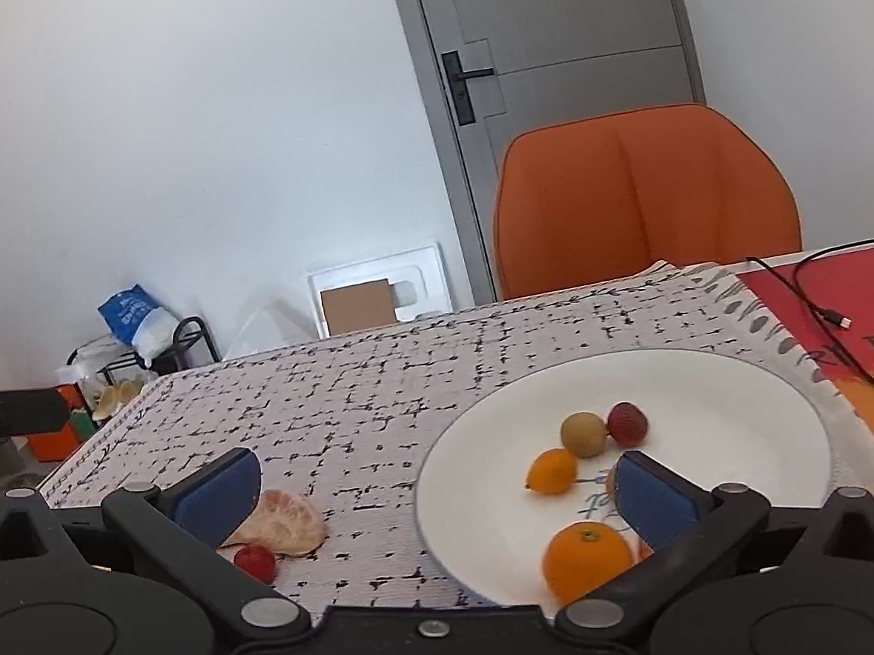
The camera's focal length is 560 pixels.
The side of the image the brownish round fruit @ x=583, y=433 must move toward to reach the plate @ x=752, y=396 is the right.
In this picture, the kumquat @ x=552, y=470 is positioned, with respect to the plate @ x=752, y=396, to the left.
